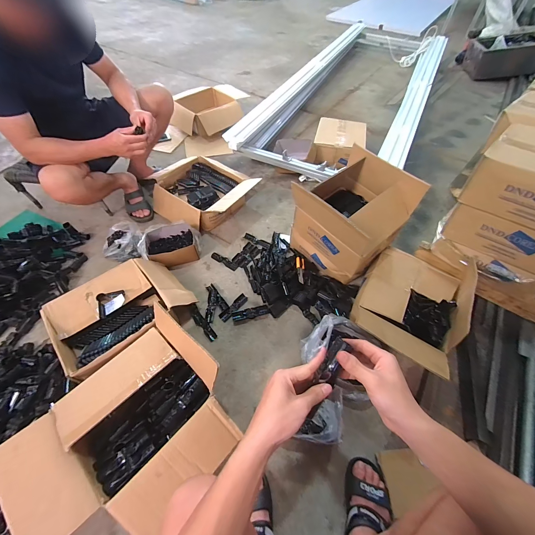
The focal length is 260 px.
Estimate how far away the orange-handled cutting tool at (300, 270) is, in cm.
102.9
